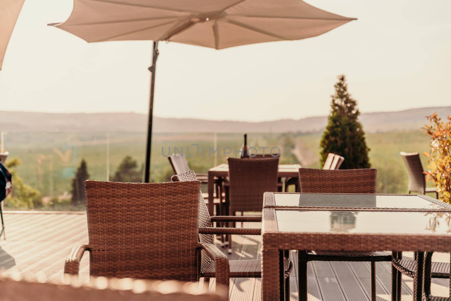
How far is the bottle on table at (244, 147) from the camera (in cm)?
496.1
